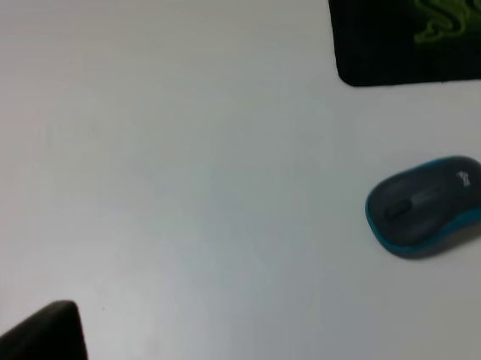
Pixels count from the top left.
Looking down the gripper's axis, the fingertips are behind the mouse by 22.5 cm.
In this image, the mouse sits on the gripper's right.
